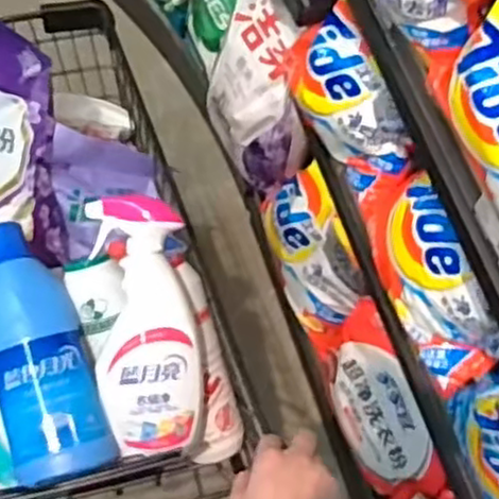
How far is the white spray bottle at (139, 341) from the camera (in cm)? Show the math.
Edges: (138, 195), (156, 455)
Actual size ≈ 25.2 cm
Apparent size = √((156 - 138)² + (455 - 195)²) = 261 px
Focal length ≈ 760 px
Depth = focal length × actual size / apparent size = 760 × 25.2 / 261 = 73.4 cm
